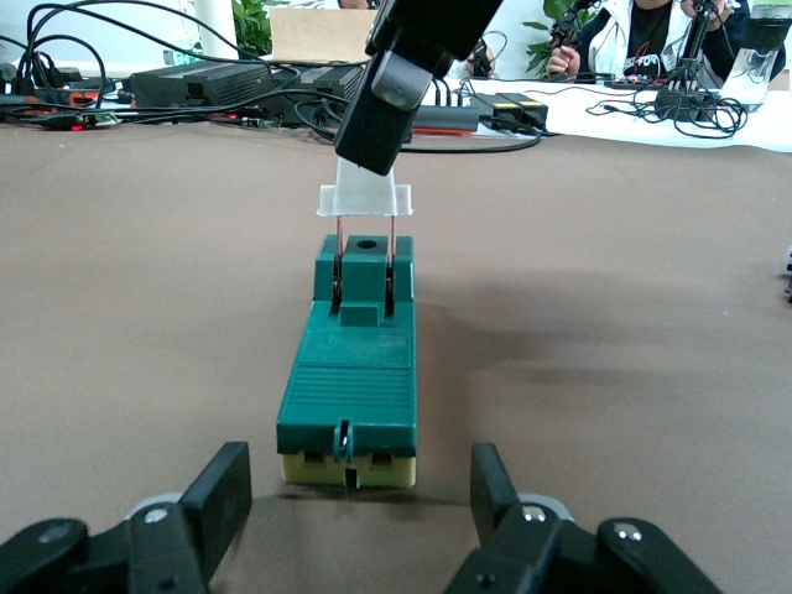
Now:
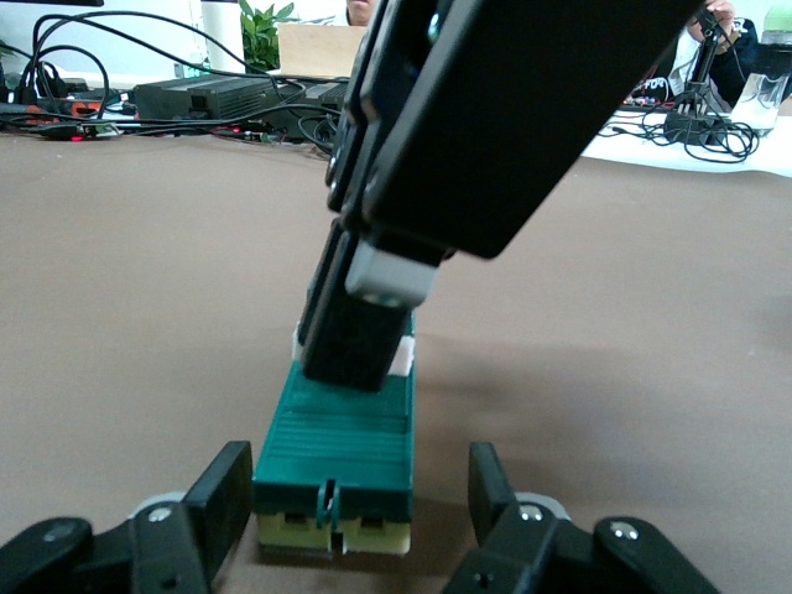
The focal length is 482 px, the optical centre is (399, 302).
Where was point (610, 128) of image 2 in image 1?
[602, 106]
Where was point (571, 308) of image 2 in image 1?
[560, 277]
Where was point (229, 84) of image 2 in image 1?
[224, 71]
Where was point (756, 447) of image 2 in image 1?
[726, 394]
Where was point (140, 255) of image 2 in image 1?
[151, 238]
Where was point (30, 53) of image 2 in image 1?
[25, 44]
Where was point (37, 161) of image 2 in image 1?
[41, 151]
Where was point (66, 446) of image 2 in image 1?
[102, 406]
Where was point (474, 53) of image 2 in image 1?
moved
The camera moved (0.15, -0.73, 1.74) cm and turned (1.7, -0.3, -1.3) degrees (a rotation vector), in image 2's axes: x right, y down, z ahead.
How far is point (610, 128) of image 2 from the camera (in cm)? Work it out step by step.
Same point in image 1: (602, 106)
Lens distortion: small
With the camera's turn undone = (602, 106) rotated by (-1.7, 0.3, 1.3) degrees = (607, 127)
Shift in x = 607 - 610 = -3 px, too small to triangulate
Depth ≈ 84.9 cm
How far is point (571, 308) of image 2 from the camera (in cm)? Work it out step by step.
Same point in image 1: (560, 277)
Lens distortion: small
With the camera's turn undone = (560, 277) rotated by (-1.7, 0.3, 1.3) degrees = (563, 295)
Shift in y = 295 - 308 = -13 px
Pixels from centre = 295 - 302 = -7 px
Depth = (focal length · move down - pixels from centre · move ahead) / shift = (482 · (-0.73) - (-7) · 1.74) / (-13) = (-351.86 - (-12.18)) / (-13) = -339.68 / (-13) = 26.1 cm
